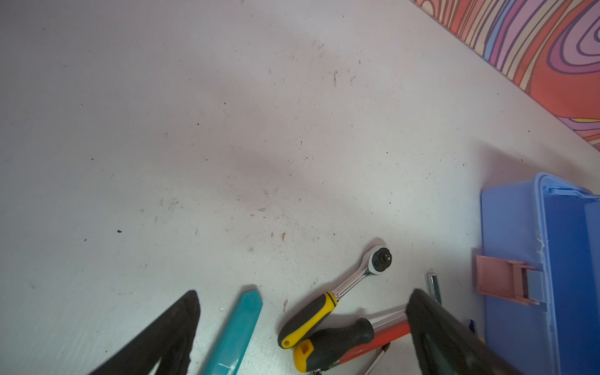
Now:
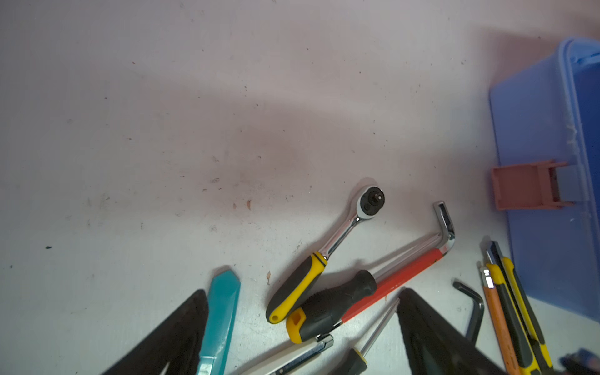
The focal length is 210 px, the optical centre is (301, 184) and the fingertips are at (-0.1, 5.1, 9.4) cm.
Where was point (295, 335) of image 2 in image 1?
[301, 364]
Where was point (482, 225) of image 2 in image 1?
[464, 302]
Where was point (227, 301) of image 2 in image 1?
[249, 317]
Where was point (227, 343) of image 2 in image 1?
[241, 357]
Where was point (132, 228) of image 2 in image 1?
[188, 233]
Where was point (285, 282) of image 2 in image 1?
[299, 312]
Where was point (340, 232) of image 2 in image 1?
[351, 279]
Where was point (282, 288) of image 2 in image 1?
[295, 318]
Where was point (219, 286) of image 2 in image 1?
[245, 302]
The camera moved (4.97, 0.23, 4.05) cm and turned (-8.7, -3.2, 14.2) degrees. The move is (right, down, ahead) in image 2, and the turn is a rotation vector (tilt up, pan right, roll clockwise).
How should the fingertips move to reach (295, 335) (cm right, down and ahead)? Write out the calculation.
Same point in image 1: (301, 364)
Lens distortion: small
With the camera's turn undone = (301, 364) rotated by (8.7, 3.2, -14.2) degrees = (348, 310)
Shift in x = 348 - 295 = 53 px
Pixels from centre = 348 - 301 = 47 px
Depth = (focal length * move right - pixels from centre * move ahead) / shift = (210 * 4.97 - 47 * 4.05) / 53 = (1043.7 - 190.35) / 53 = 853.35 / 53 = 16.1 cm
Right of the camera ~ -0.5 cm
Down from the camera ~ 10.9 cm
From the fingertips = (right, down, depth) - fingertips = (-0.5, 10.9, 16.1) - (-0.1, 5.1, 9.4) = (-0.4, 5.8, 6.7) cm
Is that point where the fingertips would close? no
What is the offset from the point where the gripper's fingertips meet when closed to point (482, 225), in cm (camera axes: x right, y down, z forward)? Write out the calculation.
Same point in image 1: (464, 302)
Lens distortion: small, but non-square pixels can throw off triangulation
Depth by eye ~ 25.2 cm
Right of the camera ~ 21.7 cm
Down from the camera ~ 4.6 cm
From the fingertips = (right, down, depth) - fingertips = (21.7, 4.6, 25.2) - (-0.1, 5.1, 9.4) = (21.8, -0.5, 15.8) cm
Is that point where the fingertips would close? no
